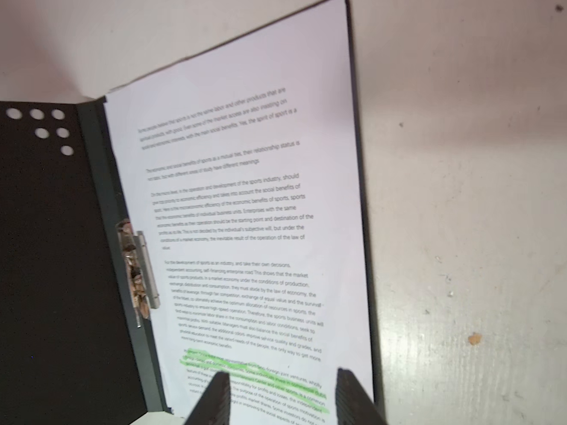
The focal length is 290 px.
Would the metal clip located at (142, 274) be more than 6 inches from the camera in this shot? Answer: Yes
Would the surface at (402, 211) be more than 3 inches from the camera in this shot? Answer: Yes
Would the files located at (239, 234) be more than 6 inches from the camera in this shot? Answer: Yes
